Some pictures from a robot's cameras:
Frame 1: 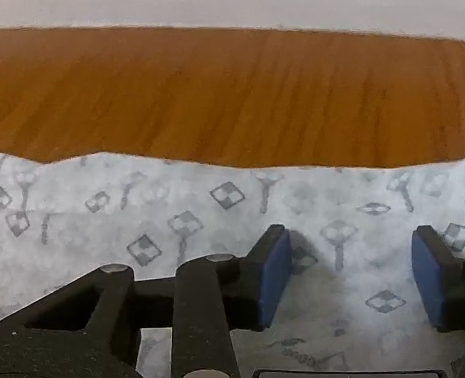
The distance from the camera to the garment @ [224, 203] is 18.4cm.
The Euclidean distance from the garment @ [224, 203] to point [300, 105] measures 9.1cm.
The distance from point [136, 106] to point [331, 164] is 11.8cm.
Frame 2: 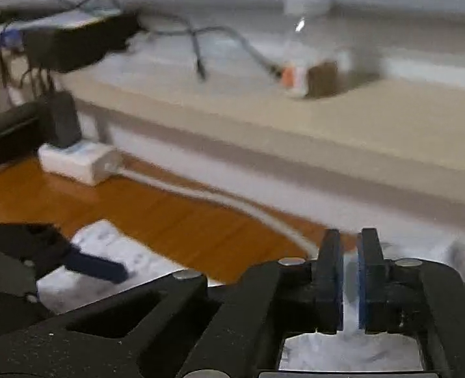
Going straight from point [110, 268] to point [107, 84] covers 24.0cm.
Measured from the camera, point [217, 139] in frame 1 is 24.1cm away.
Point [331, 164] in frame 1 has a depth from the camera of 21.8cm.
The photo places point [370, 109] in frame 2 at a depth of 38.0cm.
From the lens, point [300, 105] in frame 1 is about 25.1cm away.
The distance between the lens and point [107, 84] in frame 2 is 54.1cm.
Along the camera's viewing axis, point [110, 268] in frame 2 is 38.8cm out.
